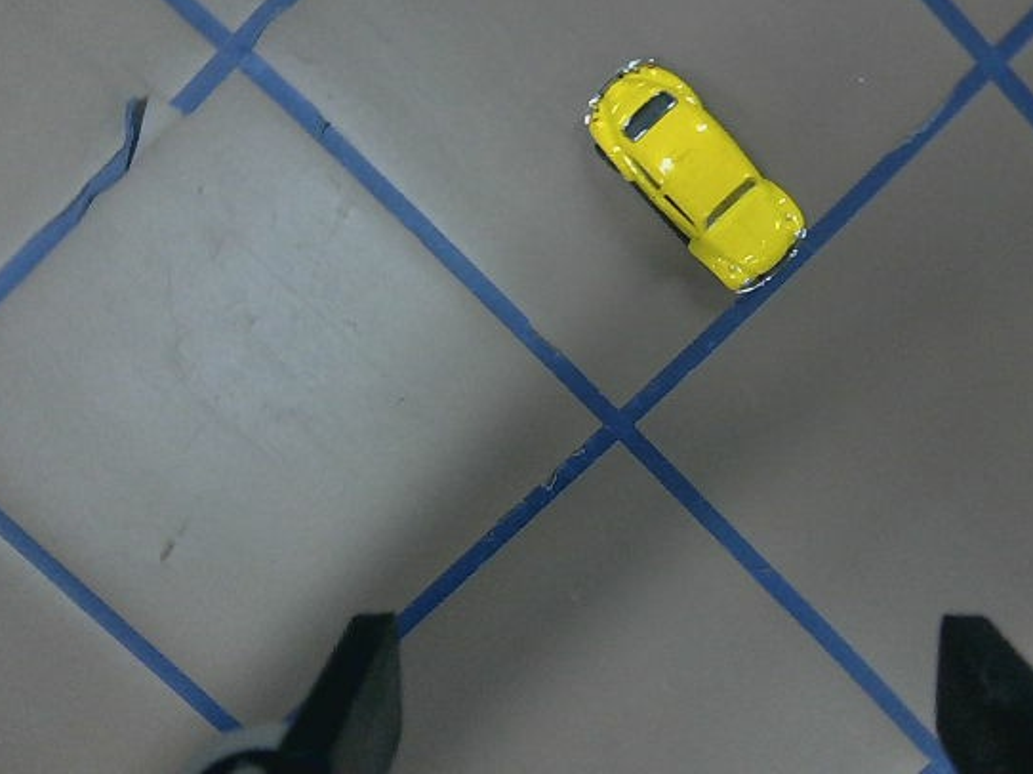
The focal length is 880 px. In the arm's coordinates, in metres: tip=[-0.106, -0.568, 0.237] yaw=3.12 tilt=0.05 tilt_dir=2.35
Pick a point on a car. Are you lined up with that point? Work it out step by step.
Car: pixel (736, 220)
Where the gripper would land: (599, 372)
Gap right in the picture ≈ 0.056 m
Gap up in the picture ≈ 0.068 m
Picture right, in the arm's axes = (cos(yaw), sin(yaw)) = (cos(3.12), sin(3.12)) = (-1.000, 0.022)
Picture up, in the arm's axes = (-sin(yaw), cos(yaw)) = (-0.022, -1.000)
Move = gap right · picture right + gap up · picture up = 0.056 · (-1.000, 0.022) + 0.068 · (-0.022, -1.000) = (-0.057, -0.067) m
New position = tip + move = (-0.106, -0.568) + (-0.057, -0.067) = (-0.163, -0.635) m
Distance to move = √((-0.057)² + (-0.067)²) = 0.088 m
Lined up (within 0.02 m)? 0.088 ≥ 0.02, so no
